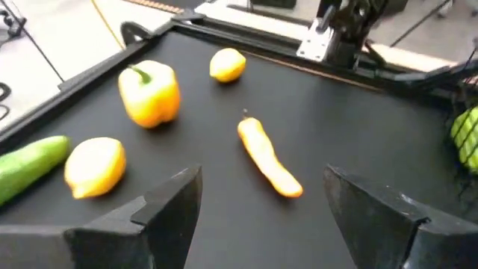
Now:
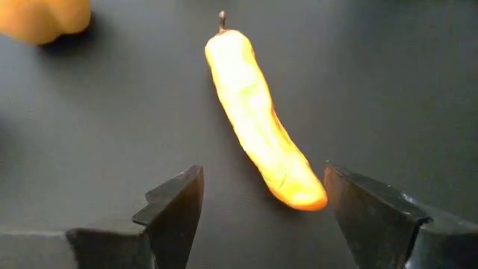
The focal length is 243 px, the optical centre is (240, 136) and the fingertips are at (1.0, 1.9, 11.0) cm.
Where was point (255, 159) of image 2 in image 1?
[267, 175]
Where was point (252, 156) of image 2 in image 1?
[266, 174]
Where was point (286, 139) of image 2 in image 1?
[281, 165]
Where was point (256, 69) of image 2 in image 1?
[264, 135]
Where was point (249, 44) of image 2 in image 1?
[259, 123]
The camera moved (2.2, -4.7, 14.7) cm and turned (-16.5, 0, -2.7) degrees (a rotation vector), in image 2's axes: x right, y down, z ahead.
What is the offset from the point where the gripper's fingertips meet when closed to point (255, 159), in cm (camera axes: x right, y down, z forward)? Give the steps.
In image 1: (267, 175)
Lens distortion: small
Without the rotation = (267, 175) rotated by (16.5, 0, 2.7) degrees = (267, 106)
Shift in y = 106 - 159 = -53 px
Pixels from centre = 106 - 136 = -30 px
Depth = (focal length * move down - pixels from centre * move ahead) / shift = (243 * (-4.7) - (-30) * 14.7) / (-53) = (-1142.1 - (-441)) / (-53) = -701.1 / (-53) = 13.2 cm
Right of the camera = (x - centre x) * depth / focal length = (255 - 240) * 13.2 / 243 = 0.8 cm
Down from the camera = (y - centre y) * depth / focal length = (159 - 136) * 13.2 / 243 = 1.2 cm
Offset = (right, down, depth) - fingertips = (0.8, 1.2, 13.2) - (1.0, 1.9, 11.0) = (-0.2, -0.7, 2.2) cm
Between the fingers? no
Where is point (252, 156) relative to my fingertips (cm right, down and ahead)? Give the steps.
In image 1: (266, 174)
Lens distortion: small
Without the rotation = (266, 174) rotated by (16.5, 0, 2.7) degrees = (266, 105)
Shift in y = 105 - 156 = -51 px
Pixels from centre = 105 - 136 = -31 px
Depth = (focal length * move down - pixels from centre * move ahead) / shift = (243 * (-4.7) - (-31) * 14.7) / (-51) = (-1142.1 - (-455.7)) / (-51) = -686.4 / (-51) = 13.5 cm
Right of the camera = (x - centre x) * depth / focal length = (252 - 240) * 13.5 / 243 = 0.7 cm
Down from the camera = (y - centre y) * depth / focal length = (156 - 136) * 13.5 / 243 = 1.1 cm
Offset = (right, down, depth) - fingertips = (0.7, 1.1, 13.5) - (1.0, 1.9, 11.0) = (-0.3, -0.8, 2.5) cm
Between the fingers? no
